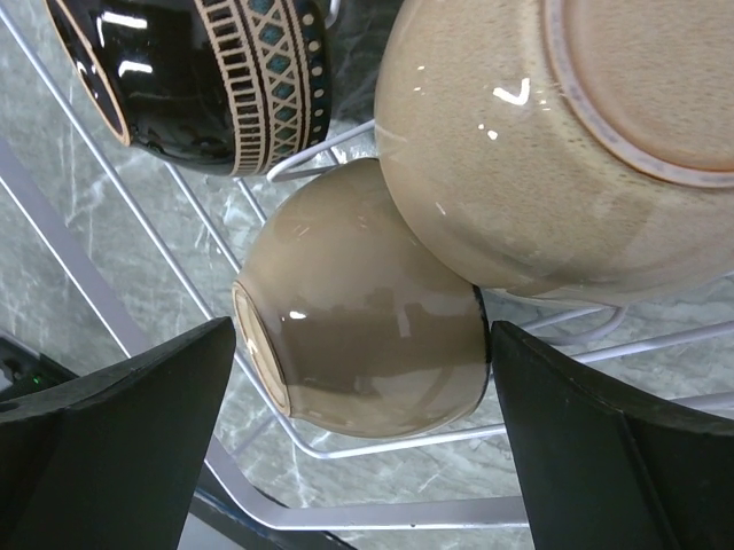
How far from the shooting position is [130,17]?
0.122 metres

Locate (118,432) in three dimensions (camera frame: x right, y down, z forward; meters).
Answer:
(-0.049, 0.030, 0.085)

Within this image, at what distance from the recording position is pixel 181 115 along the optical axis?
141mm

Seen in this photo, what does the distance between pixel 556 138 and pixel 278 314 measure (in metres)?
0.098

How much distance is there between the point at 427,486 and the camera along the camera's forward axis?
32.4 cm

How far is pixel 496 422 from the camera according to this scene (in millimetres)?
269

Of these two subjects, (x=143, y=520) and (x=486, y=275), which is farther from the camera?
(x=486, y=275)

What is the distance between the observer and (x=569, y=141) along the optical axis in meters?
0.079

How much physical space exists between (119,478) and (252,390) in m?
0.293

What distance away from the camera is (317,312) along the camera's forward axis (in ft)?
0.463

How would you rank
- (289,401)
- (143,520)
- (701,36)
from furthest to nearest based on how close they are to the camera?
1. (289,401)
2. (143,520)
3. (701,36)

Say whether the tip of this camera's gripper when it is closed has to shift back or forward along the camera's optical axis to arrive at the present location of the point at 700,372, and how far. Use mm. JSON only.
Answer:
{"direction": "forward", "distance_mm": 54}

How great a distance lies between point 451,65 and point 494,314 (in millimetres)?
167

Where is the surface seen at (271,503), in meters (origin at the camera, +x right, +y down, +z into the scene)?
(-0.048, 0.107, 0.207)

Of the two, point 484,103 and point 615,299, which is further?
point 615,299

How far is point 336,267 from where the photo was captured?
0.458 feet

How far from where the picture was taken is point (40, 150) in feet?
1.174

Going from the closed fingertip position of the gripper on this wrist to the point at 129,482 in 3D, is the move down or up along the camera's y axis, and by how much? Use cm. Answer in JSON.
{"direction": "down", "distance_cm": 2.3}

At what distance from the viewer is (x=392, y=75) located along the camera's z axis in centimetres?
11.2

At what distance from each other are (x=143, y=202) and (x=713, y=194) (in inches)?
13.40

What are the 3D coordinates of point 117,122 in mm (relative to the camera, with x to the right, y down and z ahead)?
(-89, -52, 155)

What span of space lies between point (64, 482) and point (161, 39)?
0.372 feet

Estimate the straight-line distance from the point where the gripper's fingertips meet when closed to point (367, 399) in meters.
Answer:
0.023

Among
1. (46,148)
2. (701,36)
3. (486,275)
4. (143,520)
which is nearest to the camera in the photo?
(701,36)

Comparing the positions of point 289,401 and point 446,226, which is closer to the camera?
point 446,226

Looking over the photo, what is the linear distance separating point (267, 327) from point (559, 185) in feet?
0.323

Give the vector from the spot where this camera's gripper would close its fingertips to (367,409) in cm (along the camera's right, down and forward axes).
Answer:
(0.3, 2.7, 0.1)
